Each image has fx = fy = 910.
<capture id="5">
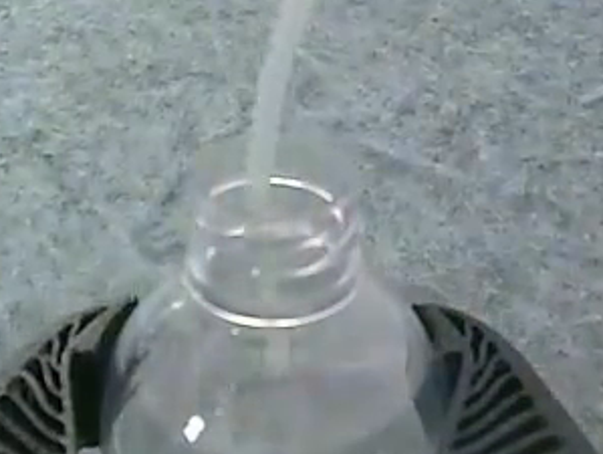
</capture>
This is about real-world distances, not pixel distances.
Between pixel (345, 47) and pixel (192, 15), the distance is 6.2 centimetres.
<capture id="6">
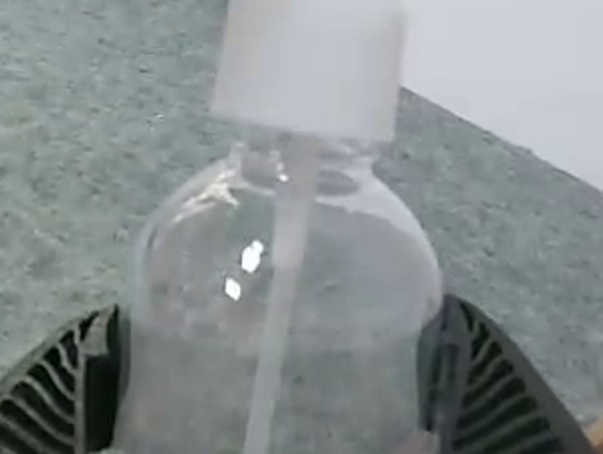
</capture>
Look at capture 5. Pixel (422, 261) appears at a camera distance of 29.2 centimetres.
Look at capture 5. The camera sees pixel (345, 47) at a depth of 34.9 centimetres.
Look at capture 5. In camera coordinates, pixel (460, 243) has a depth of 29.7 centimetres.
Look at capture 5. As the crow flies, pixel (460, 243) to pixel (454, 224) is 0.7 centimetres.
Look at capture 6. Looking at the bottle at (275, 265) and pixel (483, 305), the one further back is pixel (483, 305).
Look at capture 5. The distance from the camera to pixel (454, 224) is 30.1 centimetres.
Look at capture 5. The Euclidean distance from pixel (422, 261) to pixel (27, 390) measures 20.1 centimetres.
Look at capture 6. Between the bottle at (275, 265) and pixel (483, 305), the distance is 27.0 centimetres.
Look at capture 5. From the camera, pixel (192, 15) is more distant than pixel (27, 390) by 24.9 centimetres.
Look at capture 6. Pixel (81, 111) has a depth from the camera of 42.7 centimetres.
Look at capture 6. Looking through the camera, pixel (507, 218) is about 43.1 centimetres away.
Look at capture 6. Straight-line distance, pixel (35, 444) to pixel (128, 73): 39.0 centimetres.
